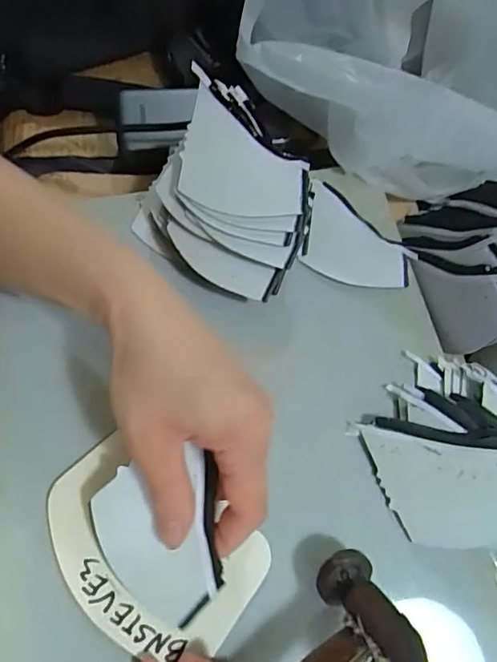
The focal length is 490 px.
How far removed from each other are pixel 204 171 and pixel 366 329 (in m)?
0.14

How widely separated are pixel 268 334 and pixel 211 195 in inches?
3.68

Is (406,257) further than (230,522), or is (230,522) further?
(406,257)

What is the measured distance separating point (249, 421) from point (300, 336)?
11.6 cm

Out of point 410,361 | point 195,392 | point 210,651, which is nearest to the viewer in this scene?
point 195,392

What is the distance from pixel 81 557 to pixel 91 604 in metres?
0.02

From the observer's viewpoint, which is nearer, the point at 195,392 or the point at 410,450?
the point at 195,392

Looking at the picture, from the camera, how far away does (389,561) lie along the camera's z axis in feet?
0.91

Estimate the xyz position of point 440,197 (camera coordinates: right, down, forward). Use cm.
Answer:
(15.1, -10.5, 38.9)

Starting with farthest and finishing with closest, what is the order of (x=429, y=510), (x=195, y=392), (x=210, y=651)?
(x=429, y=510) → (x=210, y=651) → (x=195, y=392)

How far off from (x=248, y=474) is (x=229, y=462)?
0.40 inches

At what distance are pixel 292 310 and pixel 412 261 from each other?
0.305 feet

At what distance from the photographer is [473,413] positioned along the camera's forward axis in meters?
0.29

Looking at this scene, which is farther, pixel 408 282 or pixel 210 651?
pixel 408 282

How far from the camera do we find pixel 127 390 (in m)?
0.22

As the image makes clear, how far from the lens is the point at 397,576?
10.88 inches

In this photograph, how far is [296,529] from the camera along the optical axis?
278mm

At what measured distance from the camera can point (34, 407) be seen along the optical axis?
30.3 centimetres

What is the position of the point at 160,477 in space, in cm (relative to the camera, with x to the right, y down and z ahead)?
(-4.0, 6.7, 22.7)

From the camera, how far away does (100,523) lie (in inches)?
9.85

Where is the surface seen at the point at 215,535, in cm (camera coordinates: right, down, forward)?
(-1.6, 10.1, 24.3)

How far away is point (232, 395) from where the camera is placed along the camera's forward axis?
8.72 inches

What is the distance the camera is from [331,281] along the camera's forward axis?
334 millimetres
